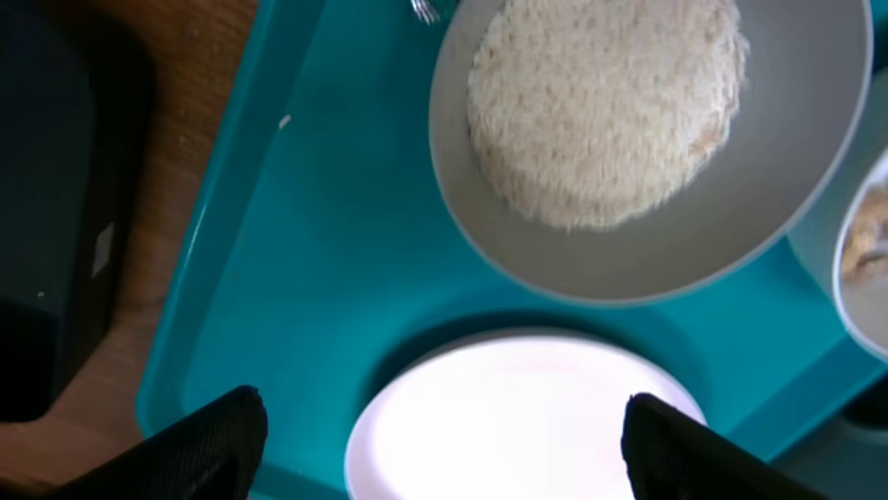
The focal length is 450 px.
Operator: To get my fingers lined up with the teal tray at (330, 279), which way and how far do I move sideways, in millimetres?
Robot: left: 52
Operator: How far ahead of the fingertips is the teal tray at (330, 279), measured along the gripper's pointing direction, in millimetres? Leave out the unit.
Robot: 111
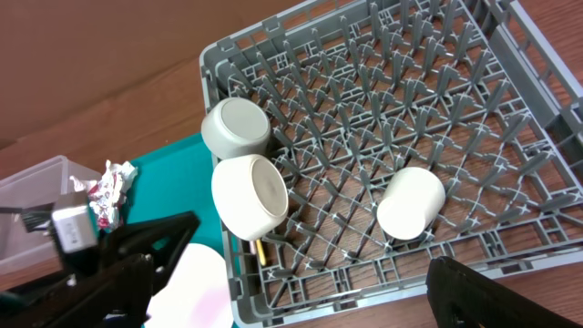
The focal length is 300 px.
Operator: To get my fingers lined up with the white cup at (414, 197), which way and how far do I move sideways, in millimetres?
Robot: right: 146
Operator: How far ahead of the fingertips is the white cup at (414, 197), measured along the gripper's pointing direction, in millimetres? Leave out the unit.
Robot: 229
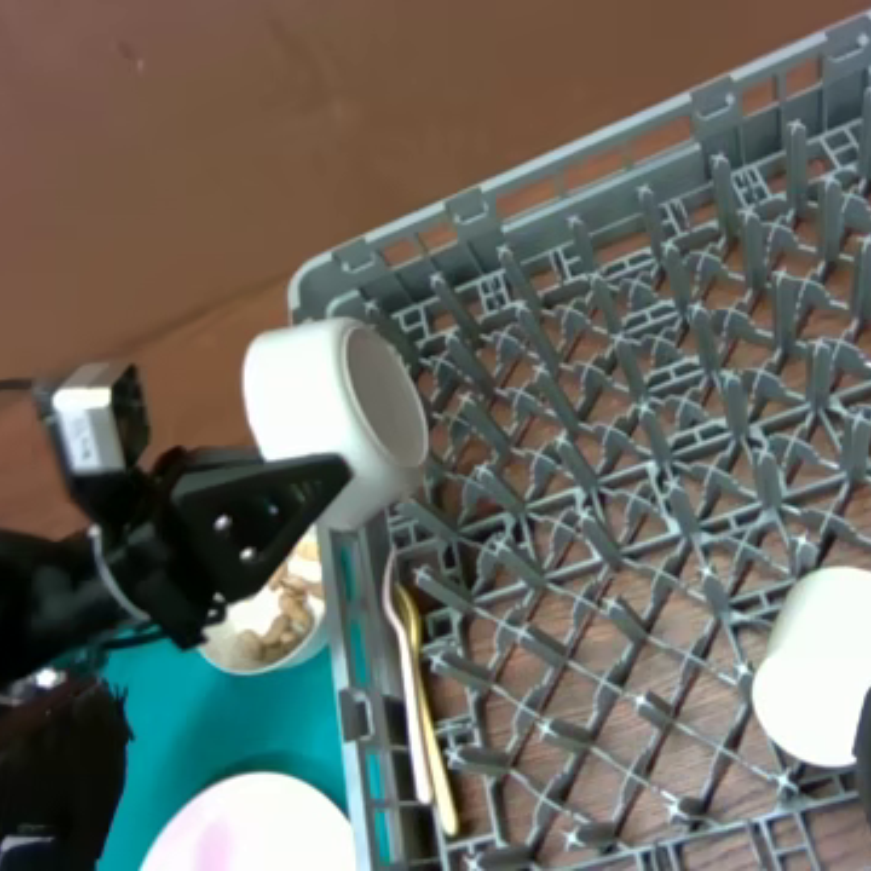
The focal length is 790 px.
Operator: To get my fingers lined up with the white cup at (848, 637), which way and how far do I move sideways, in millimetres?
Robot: right: 164
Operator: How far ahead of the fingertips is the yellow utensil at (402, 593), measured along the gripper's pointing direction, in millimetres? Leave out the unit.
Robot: 358
